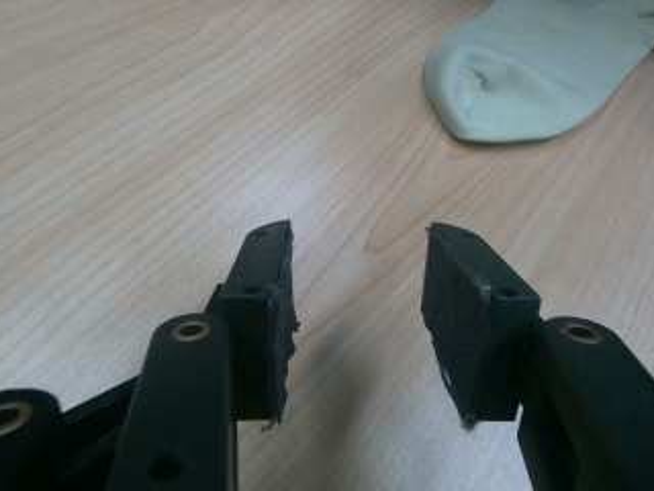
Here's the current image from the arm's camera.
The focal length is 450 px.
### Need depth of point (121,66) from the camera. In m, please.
approximately 0.185 metres

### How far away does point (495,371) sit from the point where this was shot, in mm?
approximately 76 millimetres

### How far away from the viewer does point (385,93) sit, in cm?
approximately 19.4 centimetres

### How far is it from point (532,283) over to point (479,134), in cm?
approximately 6.4 centimetres

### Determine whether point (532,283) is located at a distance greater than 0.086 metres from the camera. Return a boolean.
true

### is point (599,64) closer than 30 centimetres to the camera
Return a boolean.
true

